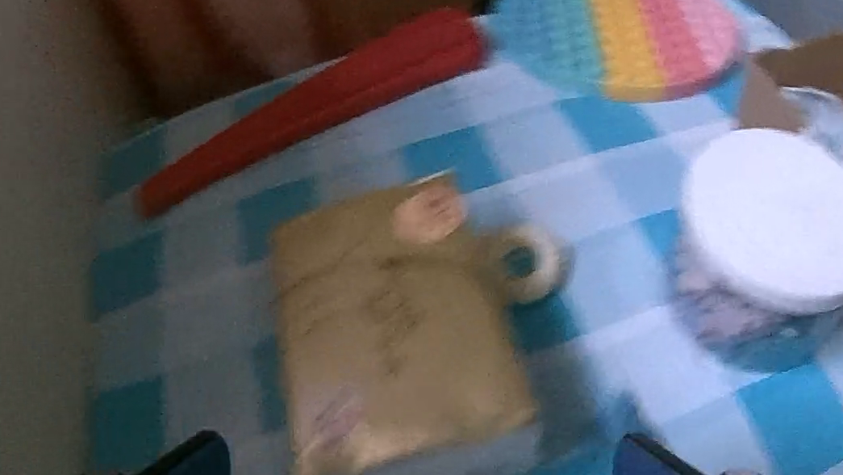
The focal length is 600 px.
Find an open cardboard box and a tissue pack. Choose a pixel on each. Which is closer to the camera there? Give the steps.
Open cardboard box: pixel (830, 68), depth: about 30.4 cm
Tissue pack: pixel (397, 335), depth: about 23.1 cm
Depths: 23.1 < 30.4
Answer: tissue pack
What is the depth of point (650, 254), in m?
0.304
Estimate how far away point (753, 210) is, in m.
0.227
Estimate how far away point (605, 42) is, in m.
0.397
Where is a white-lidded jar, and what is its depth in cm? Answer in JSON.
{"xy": [778, 238], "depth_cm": 21.7}
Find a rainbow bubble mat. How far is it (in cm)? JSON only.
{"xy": [623, 26], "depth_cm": 40.5}
